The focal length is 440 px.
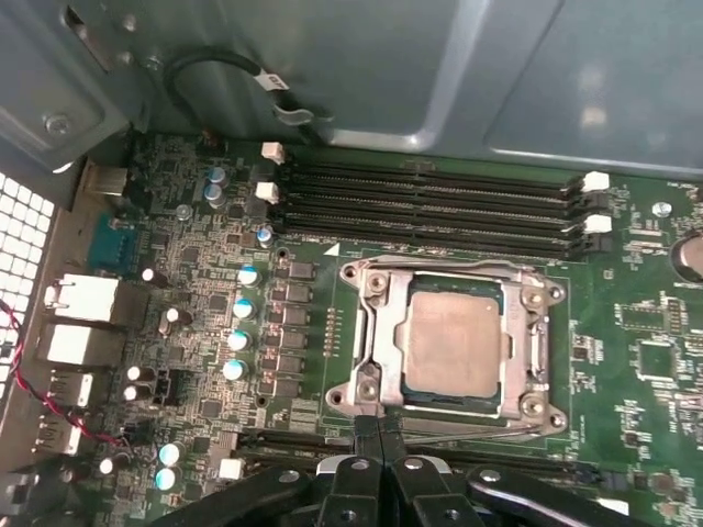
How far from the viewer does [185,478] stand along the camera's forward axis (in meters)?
0.179

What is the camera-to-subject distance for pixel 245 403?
18.7 cm

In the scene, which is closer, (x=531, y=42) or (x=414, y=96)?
(x=531, y=42)

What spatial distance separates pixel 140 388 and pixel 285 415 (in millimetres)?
61

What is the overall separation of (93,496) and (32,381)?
0.181ft

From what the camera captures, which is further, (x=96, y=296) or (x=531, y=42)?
(x=96, y=296)

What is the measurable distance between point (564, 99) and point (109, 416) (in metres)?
0.226

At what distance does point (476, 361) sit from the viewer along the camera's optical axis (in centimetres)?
18.3

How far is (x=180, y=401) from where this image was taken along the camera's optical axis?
0.186 m

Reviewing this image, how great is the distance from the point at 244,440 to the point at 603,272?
17.4cm

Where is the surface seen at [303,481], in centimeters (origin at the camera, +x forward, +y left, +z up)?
(10.2, 1.1, -5.0)

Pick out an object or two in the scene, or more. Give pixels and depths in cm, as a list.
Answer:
- green board [198,221]: 20.6 cm
- cpu cover [371,328]: 18.9 cm
- thin metal rod [466,437]: 18.2 cm

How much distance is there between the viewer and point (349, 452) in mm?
179

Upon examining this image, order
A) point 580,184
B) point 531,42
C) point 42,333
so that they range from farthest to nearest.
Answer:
1. point 580,184
2. point 42,333
3. point 531,42

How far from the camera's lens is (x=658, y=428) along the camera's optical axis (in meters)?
0.184

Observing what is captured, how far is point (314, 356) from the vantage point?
0.191 metres

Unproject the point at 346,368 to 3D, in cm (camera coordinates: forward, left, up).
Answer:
(19.0, 0.1, -4.3)

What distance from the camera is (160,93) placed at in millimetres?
182
